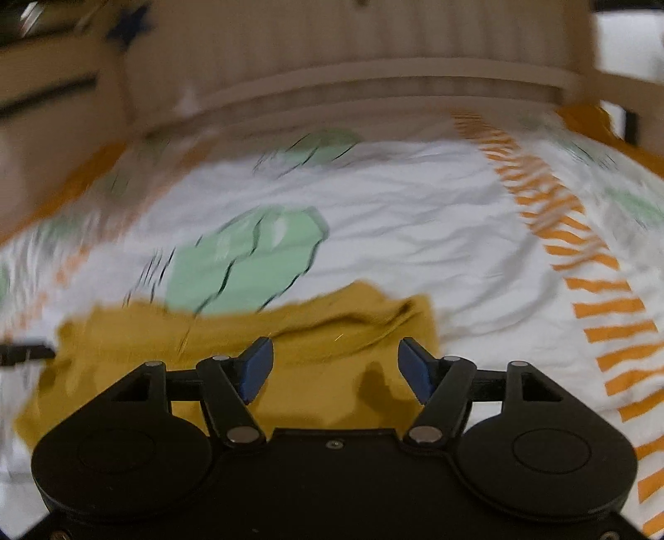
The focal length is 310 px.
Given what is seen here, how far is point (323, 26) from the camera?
77.4 cm

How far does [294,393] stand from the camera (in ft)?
0.618

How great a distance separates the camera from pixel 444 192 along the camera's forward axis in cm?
41.5

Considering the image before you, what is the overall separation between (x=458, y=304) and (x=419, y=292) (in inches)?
1.44

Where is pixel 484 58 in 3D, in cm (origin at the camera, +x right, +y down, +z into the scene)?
(48.3, -69.3, 74.2)

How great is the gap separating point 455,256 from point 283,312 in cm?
17.4

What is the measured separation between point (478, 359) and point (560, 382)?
2.50 inches

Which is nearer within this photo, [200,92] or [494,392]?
[494,392]

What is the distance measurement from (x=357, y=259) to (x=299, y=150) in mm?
507

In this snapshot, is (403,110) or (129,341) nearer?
(129,341)

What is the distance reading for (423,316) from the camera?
8.28 inches

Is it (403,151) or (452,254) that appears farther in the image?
(403,151)

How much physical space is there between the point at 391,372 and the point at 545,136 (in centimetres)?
63.4

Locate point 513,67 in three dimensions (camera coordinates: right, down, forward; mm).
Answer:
(569, -654, 707)

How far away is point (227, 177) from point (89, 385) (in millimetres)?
570

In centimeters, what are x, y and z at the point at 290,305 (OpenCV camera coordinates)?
(-4.1, 3.0, 27.6)

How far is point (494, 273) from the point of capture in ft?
0.862

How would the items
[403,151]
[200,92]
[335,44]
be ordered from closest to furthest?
1. [403,151]
2. [335,44]
3. [200,92]

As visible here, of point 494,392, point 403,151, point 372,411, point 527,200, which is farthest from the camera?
point 403,151

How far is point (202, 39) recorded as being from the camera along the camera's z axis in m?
0.815

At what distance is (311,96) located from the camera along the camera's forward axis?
3.027 feet

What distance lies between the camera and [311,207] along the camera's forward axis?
416mm

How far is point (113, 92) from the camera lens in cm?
87.8
